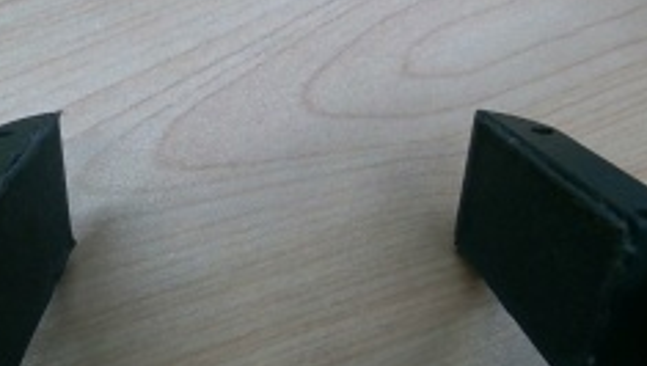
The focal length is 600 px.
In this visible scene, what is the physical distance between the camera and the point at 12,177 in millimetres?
69

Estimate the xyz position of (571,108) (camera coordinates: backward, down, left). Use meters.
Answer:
(-0.125, -0.015, -0.047)

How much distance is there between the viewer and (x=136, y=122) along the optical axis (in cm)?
11.2

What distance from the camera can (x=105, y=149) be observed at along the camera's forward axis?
109mm

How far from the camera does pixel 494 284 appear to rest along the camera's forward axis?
0.089 m

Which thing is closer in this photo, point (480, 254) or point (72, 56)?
point (480, 254)

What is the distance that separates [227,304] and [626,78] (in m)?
0.091

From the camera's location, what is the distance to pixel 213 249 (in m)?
0.104

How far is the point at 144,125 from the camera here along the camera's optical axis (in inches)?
4.40

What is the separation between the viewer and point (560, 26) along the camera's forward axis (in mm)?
132

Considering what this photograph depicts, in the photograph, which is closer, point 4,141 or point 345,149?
point 4,141

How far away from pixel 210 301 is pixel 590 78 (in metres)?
0.087

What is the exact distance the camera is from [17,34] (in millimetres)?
116

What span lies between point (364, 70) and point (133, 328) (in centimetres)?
6.7

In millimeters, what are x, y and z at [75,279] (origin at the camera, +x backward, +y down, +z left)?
(-99, 17, 43)

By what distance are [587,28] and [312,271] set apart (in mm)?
78

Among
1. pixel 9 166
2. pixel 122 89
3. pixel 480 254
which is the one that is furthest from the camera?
pixel 122 89

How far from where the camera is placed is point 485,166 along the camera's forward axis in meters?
0.088

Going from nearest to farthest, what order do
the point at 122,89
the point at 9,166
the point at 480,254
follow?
the point at 9,166 < the point at 480,254 < the point at 122,89

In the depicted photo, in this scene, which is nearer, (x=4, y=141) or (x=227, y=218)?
(x=4, y=141)

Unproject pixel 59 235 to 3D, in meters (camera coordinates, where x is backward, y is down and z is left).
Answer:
(-0.084, 0.008, 0.039)

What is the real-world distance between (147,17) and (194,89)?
0.80 inches

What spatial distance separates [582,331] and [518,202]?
1.8 centimetres
